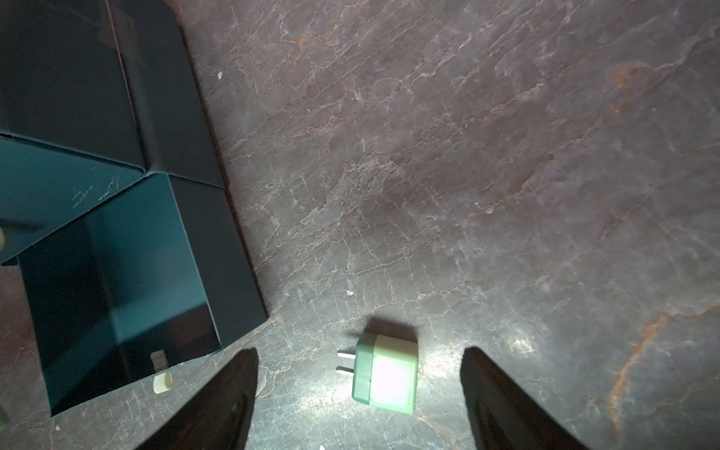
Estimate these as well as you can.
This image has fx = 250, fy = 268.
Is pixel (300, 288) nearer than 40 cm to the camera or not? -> yes
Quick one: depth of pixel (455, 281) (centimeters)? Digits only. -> 19.7
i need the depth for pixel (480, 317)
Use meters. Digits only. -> 0.191
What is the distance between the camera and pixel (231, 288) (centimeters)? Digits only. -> 20.4
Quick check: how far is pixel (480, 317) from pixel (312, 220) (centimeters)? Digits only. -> 15.5
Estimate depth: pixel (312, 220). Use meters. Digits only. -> 0.230
